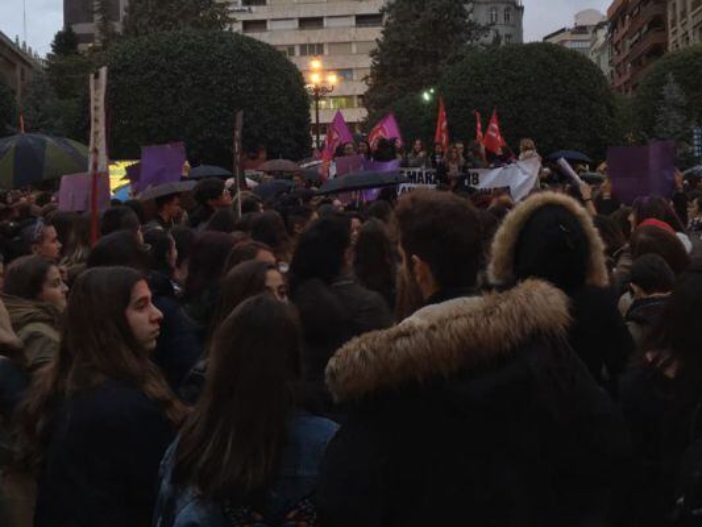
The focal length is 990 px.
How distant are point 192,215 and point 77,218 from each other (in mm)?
2289

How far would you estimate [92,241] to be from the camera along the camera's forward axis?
6.78 metres

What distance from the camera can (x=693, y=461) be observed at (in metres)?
2.92

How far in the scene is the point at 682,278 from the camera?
139 inches

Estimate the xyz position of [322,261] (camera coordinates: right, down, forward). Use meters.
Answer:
(-0.13, -0.01, 4.49)

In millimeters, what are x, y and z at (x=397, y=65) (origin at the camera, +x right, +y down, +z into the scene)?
(2439, -10478, 52463)

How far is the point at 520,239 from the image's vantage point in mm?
3400

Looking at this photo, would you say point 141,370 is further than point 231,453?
Yes

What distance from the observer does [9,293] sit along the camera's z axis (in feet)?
14.6

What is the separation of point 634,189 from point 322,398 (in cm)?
665

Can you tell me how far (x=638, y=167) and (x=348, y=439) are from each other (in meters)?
7.41

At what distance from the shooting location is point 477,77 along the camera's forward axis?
111 ft

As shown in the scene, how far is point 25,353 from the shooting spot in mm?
3867

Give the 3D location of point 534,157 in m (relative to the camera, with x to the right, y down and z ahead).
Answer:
(2.13, -1.23, 11.49)

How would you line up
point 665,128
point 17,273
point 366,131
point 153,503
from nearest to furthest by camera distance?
point 153,503 → point 17,273 → point 665,128 → point 366,131

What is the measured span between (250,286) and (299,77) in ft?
108

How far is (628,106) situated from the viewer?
47.0 metres

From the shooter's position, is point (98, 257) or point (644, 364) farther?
point (98, 257)

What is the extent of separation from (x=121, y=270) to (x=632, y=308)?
2.34 m

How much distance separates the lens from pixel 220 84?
33466mm

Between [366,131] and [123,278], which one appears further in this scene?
[366,131]

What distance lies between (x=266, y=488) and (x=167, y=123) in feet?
103

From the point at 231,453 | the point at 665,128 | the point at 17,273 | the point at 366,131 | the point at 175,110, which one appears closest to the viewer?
the point at 231,453
